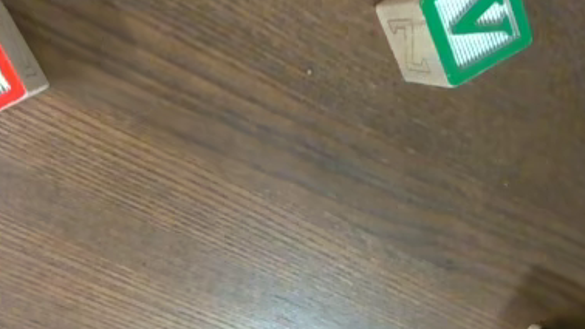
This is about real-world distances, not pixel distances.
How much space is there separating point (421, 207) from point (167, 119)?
104mm

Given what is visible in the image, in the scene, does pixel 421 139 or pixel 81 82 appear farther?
pixel 421 139

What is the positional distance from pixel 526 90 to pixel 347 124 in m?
0.073

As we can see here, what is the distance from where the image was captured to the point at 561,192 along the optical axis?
21.7 centimetres

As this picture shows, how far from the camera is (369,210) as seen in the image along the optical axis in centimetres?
19.7

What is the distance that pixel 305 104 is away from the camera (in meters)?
0.181

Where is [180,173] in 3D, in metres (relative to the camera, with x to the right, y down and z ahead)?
(-0.040, 0.003, 0.175)

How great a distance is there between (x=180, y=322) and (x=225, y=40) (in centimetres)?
10.6

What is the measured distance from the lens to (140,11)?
16.0 centimetres

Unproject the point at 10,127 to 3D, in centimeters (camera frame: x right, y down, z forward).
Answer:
(-9.2, -1.2, 15.7)

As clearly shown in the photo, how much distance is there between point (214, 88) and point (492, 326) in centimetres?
16.0

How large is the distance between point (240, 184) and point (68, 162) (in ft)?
0.196

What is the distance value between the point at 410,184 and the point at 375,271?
0.038 meters

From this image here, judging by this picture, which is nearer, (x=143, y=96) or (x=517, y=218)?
(x=143, y=96)

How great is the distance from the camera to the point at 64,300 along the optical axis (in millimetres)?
174

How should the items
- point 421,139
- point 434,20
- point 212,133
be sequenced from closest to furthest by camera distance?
1. point 434,20
2. point 212,133
3. point 421,139

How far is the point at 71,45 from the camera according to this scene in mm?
157

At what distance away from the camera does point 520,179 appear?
21.1 cm

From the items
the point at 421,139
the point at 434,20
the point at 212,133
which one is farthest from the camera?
the point at 421,139

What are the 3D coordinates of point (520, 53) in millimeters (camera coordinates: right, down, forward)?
(85, -42, 198)

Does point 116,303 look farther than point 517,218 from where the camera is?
No

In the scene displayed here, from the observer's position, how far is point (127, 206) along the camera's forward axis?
17.3cm

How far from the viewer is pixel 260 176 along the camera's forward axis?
183 mm
